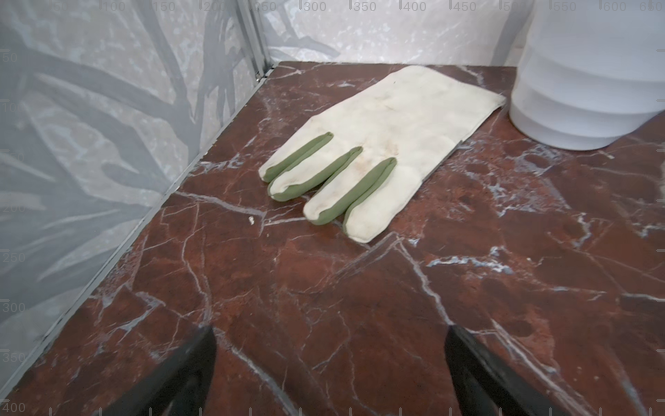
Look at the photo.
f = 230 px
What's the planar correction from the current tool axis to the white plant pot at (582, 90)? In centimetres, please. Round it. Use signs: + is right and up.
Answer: 19, 8
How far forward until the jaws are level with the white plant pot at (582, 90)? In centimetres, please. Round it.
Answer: 13
